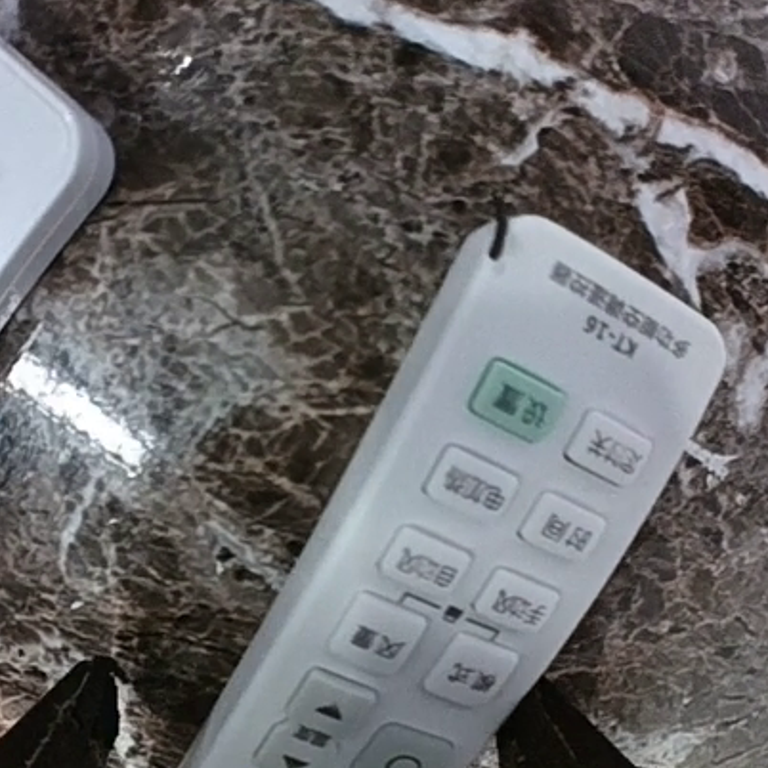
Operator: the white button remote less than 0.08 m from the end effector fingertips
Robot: yes
